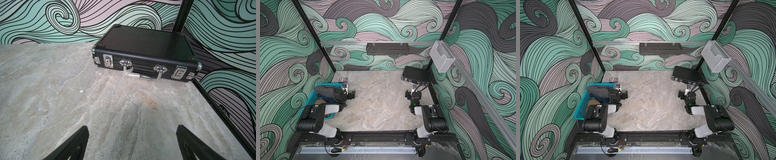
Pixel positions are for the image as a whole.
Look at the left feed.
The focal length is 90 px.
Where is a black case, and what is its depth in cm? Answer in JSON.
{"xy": [145, 44], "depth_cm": 28.3}
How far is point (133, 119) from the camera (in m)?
0.191
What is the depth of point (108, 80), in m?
0.252
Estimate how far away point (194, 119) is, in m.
0.204
